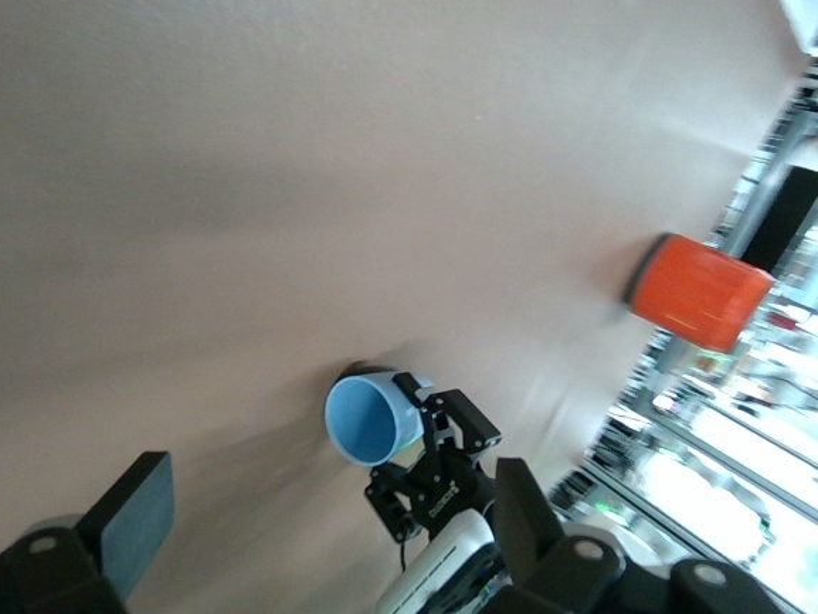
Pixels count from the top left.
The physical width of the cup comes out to 8.3cm.
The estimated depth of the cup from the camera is 51.7cm.
